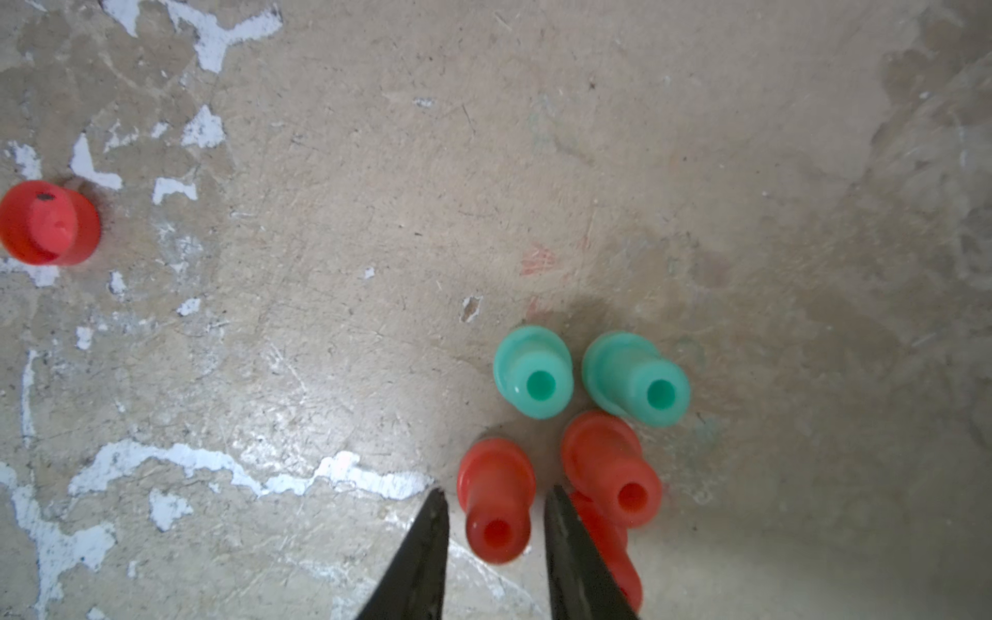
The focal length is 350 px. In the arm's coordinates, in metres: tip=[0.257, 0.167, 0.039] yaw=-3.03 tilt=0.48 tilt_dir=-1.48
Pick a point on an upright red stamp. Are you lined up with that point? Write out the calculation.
Upright red stamp: pixel (496, 515)
Going straight down, the gripper lands at: (496, 507)
Error right in the picture ~ 0.000 m
Error up in the picture ~ 0.000 m
Picture right, in the arm's axes = (cos(yaw), sin(yaw)) = (cos(-3.03), sin(-3.03)) = (-0.994, -0.111)
Picture up, in the arm's axes = (-sin(yaw), cos(yaw)) = (0.111, -0.994)
Move = error right * picture right + error up * picture up = 0.000 * (-0.994, -0.111) + 0.000 * (0.111, -0.994) = (0.000, 0.000) m
New position = tip + move = (0.257, 0.167) + (0.000, 0.000) = (0.257, 0.167) m
Length of the move = sqrt(0.000**2 + 0.000**2) = 0.000 m
Lined up (within 0.02 m)? 0.000 < 0.02, so yes
